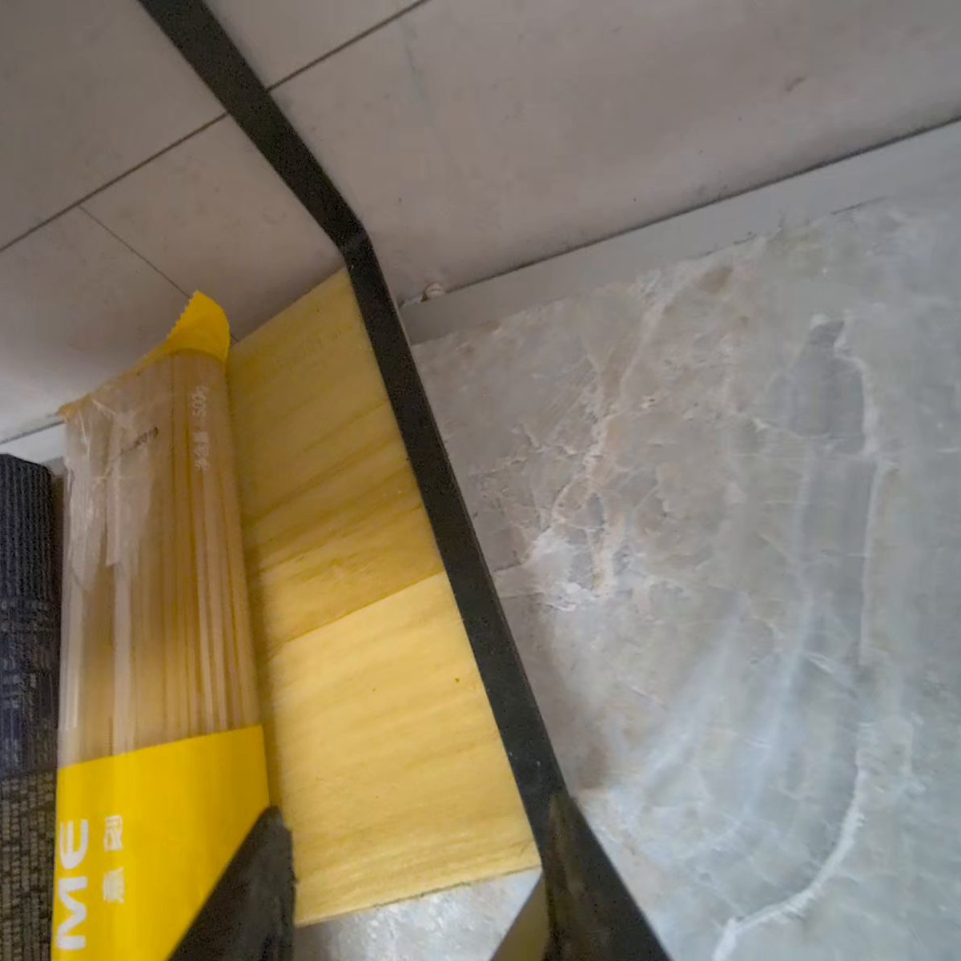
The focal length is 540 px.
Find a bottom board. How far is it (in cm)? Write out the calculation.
Location: (371, 667)
Edge pixels: (265, 323), (420, 895)
Size in pixels = √((420 − 265)² + (895 − 323)²) = 593 px
Physical size ≈ 19.4 cm
Distance = focal length × physical size / size in pixels = 540 × 19.4 / 593 = 17.7 cm
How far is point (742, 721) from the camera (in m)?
0.14
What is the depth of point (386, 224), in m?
0.19
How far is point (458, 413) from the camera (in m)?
0.19
